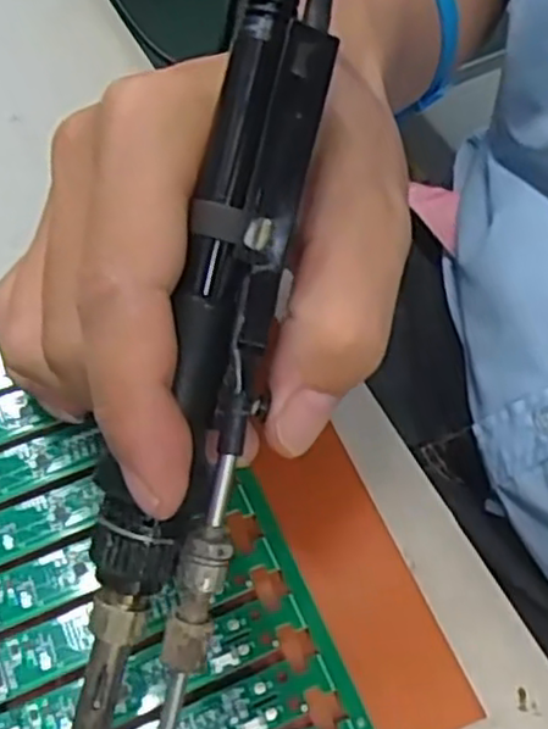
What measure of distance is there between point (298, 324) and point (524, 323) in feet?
0.702

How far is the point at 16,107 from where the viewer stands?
0.315 metres

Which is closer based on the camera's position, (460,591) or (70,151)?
(70,151)

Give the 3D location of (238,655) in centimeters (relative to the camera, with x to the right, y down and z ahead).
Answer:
(-0.9, 7.4, 21.4)

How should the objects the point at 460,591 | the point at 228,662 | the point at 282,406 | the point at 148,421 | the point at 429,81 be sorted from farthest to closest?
1. the point at 429,81
2. the point at 460,591
3. the point at 228,662
4. the point at 282,406
5. the point at 148,421

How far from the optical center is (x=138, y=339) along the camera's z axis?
0.163 m

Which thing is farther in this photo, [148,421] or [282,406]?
[282,406]

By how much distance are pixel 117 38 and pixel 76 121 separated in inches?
6.53

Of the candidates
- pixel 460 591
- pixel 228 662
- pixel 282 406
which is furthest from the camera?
pixel 460 591

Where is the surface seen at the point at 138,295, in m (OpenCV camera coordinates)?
(-0.027, -0.014, 0.164)

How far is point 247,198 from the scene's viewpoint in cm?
17.3

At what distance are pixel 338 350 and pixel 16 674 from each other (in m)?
0.117

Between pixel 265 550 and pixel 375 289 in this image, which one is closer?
pixel 375 289

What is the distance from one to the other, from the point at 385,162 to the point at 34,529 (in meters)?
0.134

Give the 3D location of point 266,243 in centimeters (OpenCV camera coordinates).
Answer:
(-0.2, -2.6, 17.7)

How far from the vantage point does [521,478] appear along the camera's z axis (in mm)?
368

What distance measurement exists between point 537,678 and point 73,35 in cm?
28.8

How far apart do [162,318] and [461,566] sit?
0.126m

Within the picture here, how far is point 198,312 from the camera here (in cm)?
17.4

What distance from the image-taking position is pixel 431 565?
239 millimetres

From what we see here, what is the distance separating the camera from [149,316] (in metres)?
0.164

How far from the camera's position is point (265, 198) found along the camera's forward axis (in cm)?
17.5

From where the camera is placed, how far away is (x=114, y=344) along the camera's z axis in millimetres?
163
